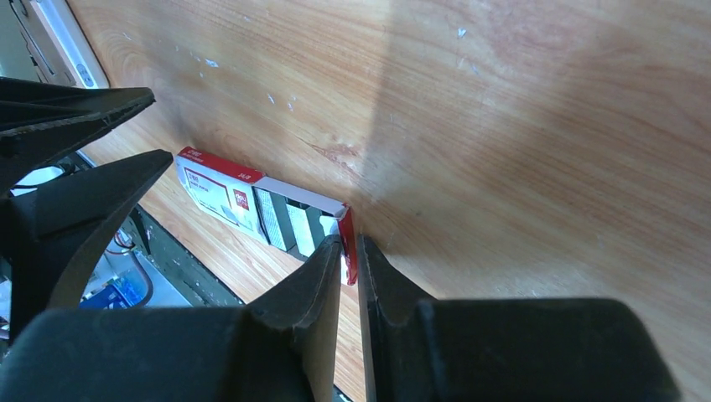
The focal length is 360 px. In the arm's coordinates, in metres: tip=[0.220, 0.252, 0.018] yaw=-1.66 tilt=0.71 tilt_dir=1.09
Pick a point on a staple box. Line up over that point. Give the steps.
Staple box: pixel (222, 188)
Where the gripper would land: (346, 235)
Offset right in the image ≈ -0.077 m
Offset up in the image ≈ -0.003 m
Image right, in the arm's axes = (cos(yaw), sin(yaw)) = (cos(-1.66), sin(-1.66)) = (-0.089, -0.996)
Image up, in the arm's axes = (-sin(yaw), cos(yaw)) = (0.996, -0.089)
Move = offset right · image right + offset up · image up = -0.077 · (-0.089, -0.996) + (-0.003) · (0.996, -0.089) = (0.004, 0.077) m
Target = tip + move = (0.220, 0.252) + (0.004, 0.077) = (0.224, 0.329) m
Length of the move = √(0.004² + 0.077²) = 0.077 m
Lined up to begin with (within 0.02 m)? 0.077 ≥ 0.02, so no
